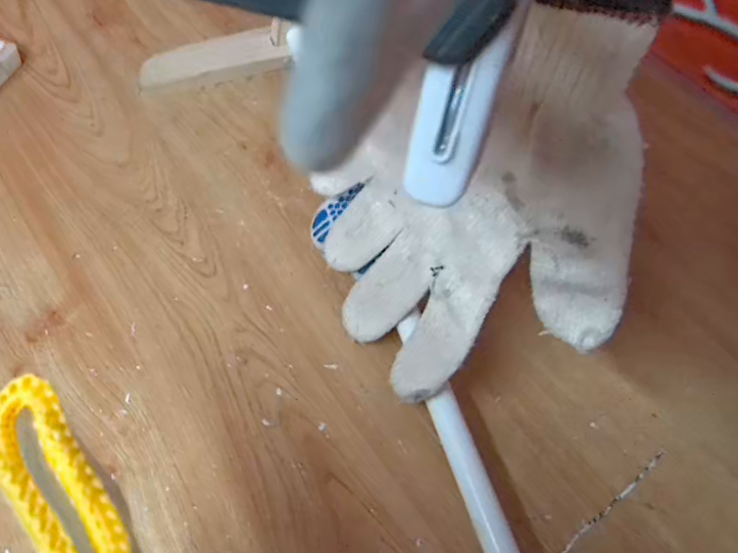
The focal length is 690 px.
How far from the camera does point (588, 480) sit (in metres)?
0.39

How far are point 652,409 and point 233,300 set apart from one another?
0.21 meters

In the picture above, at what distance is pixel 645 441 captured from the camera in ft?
1.32

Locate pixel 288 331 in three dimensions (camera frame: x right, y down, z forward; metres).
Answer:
(-0.046, 0.028, 0.395)

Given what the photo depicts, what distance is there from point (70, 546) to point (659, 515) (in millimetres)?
342

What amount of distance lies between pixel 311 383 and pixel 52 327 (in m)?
0.15

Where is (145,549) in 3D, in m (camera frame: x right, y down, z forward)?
(-0.104, 0.124, 0.317)

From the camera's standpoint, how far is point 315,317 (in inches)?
15.86

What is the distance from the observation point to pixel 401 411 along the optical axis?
38.5 cm

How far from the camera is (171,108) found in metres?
0.47

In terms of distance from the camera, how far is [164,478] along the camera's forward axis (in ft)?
1.10

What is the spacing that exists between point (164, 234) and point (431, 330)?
163 millimetres

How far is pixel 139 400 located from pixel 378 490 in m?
0.13

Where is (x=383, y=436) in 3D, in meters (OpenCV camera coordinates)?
(0.004, 0.076, 0.376)

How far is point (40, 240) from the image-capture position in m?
0.39

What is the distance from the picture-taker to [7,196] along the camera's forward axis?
1.325 feet

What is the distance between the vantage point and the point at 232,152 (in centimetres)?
45.4
